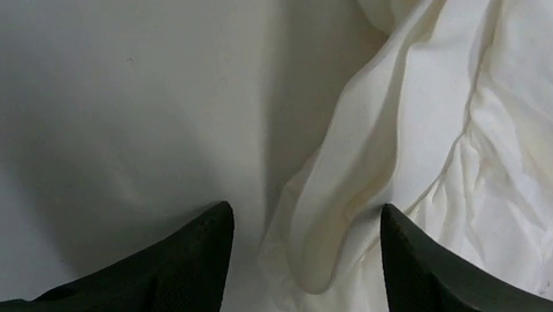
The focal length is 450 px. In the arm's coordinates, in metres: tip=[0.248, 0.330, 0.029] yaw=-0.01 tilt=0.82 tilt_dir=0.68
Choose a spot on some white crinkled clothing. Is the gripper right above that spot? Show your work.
White crinkled clothing: at (525, 0)
Going straight down, the gripper lands at: (305, 213)
Error right in the image ≈ 0.068 m
Error up in the image ≈ 0.066 m
Image right, in the arm's axes = (cos(yaw), sin(yaw)) = (cos(-0.01), sin(-0.01)) = (1.000, -0.010)
Image up, in the arm's axes = (-sin(yaw), cos(yaw)) = (0.010, 1.000)
Move = error right × image right + error up × image up = 0.068 × (1.000, -0.010) + 0.066 × (0.010, 1.000) = (0.069, 0.065) m
New position = tip + move = (0.248, 0.330) + (0.069, 0.065) = (0.317, 0.395) m
Length of the move = √(0.069² + 0.065²) = 0.095 m
Lined up (within 0.02 m)? 0.095 ≥ 0.02, so no
